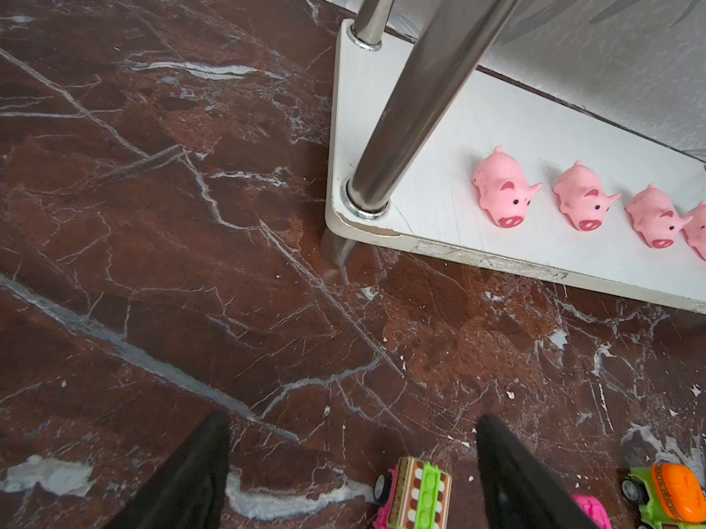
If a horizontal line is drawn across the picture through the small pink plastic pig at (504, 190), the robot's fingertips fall below it.
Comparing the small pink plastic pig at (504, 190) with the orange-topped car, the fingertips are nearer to the small pink plastic pig.
